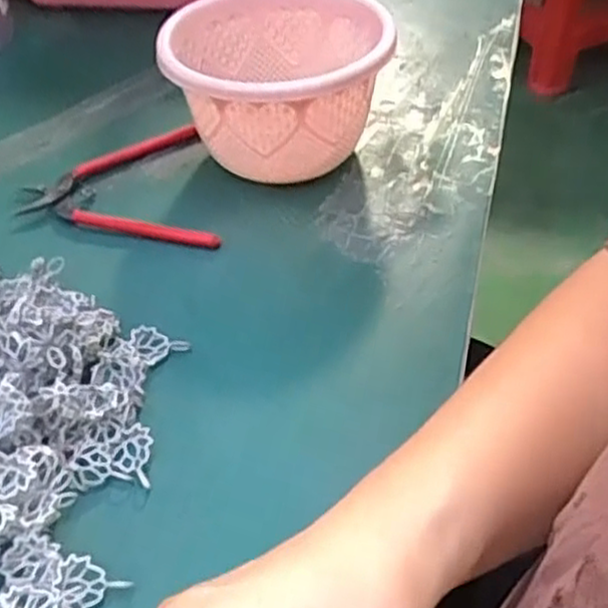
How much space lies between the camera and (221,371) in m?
0.390

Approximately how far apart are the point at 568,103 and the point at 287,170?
1.757 metres

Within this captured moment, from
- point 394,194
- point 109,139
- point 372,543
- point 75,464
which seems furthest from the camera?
point 109,139

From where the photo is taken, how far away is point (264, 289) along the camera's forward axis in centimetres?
42.9

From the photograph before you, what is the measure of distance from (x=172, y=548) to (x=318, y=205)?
0.803 ft

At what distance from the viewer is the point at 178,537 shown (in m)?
0.326

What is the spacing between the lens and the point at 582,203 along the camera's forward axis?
5.363 feet

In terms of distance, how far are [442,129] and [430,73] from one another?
3.12 inches

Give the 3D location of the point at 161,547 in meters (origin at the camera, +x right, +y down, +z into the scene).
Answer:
(-0.062, 0.106, 0.321)

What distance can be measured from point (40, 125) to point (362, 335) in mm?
328

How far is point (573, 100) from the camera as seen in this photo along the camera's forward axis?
2031 mm

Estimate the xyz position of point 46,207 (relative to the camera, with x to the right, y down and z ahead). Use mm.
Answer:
(-168, -63, 485)

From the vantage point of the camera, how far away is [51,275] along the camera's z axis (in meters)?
0.427

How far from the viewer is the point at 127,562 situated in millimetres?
314

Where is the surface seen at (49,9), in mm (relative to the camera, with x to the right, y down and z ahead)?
(-237, -274, 695)

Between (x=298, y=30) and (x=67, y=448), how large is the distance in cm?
33.3

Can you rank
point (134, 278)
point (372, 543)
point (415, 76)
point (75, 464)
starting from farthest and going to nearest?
point (415, 76) > point (134, 278) > point (75, 464) > point (372, 543)

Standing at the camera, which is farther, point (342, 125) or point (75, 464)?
point (342, 125)

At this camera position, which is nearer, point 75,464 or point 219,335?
point 75,464

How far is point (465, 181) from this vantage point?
498 millimetres

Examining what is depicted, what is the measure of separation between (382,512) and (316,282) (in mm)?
212

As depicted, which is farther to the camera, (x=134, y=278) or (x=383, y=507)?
(x=134, y=278)

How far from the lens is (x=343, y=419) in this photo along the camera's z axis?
1.203ft
